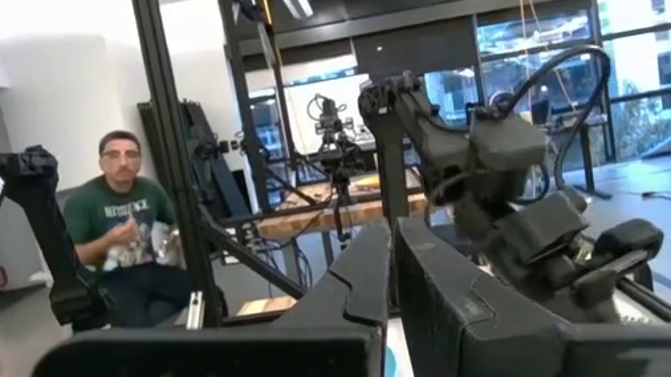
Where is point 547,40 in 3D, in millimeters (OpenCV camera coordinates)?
(2158, -1507, 4218)

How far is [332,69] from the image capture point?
4.560 metres

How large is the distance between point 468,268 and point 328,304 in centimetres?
2.7

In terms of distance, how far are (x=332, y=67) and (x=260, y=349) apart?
4704mm

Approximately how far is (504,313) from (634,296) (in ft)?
2.526

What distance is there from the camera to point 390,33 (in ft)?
14.474

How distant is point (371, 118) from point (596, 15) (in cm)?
458.4

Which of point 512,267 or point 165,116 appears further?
point 165,116

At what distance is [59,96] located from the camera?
12.358 feet

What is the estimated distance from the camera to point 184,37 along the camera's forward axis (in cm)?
373.9

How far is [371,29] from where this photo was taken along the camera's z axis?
4.422 meters

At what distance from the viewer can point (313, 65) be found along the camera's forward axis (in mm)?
4584

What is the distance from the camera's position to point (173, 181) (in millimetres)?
786

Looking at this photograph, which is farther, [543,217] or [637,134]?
[637,134]

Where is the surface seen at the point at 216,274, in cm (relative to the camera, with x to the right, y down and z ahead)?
(-24.1, 17.4, 90.5)

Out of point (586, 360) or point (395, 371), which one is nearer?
point (586, 360)

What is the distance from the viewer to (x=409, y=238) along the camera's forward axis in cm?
9.1
